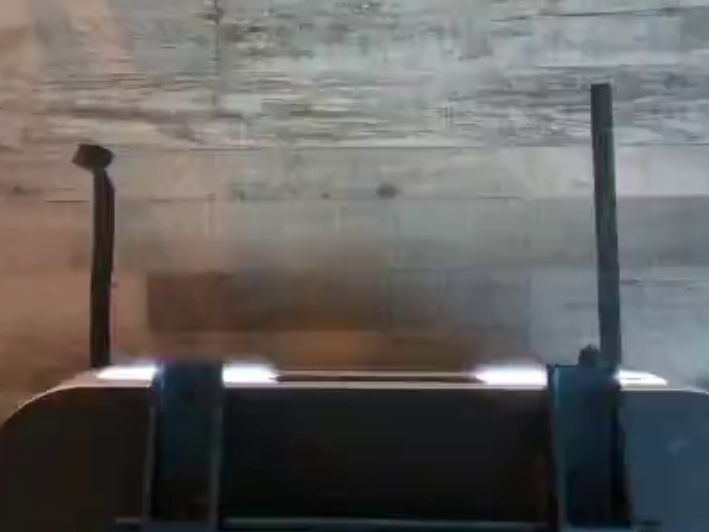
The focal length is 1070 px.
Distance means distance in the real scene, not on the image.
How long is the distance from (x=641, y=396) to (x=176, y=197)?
0.48m

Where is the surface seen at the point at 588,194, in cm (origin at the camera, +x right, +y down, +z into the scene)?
(21.2, -6.5, 99.2)

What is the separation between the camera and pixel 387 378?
0.72 metres

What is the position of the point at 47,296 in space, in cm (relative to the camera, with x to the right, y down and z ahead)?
(-28.3, 2.8, 98.7)

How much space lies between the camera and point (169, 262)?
3.239ft

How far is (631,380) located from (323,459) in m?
0.20

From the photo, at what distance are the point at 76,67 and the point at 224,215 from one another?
19.4 cm

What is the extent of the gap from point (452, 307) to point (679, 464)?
34.9 centimetres

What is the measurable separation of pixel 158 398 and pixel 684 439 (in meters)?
0.32

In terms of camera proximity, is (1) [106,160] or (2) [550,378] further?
(1) [106,160]

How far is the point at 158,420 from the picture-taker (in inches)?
25.41

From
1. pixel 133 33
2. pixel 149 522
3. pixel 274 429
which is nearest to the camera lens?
pixel 149 522

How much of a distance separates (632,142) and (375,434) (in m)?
0.46

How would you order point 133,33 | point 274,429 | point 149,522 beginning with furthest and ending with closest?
1. point 133,33
2. point 274,429
3. point 149,522

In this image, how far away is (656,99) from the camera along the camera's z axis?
0.99m

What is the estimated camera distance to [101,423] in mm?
662

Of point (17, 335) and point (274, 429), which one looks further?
point (17, 335)

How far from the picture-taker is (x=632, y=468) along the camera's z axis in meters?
0.67

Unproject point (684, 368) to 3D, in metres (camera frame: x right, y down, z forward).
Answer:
(0.298, 0.092, 1.000)

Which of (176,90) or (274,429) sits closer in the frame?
(274,429)

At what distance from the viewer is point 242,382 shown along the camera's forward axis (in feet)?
2.19

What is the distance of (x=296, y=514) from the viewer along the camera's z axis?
2.179ft

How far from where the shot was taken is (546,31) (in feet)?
3.24
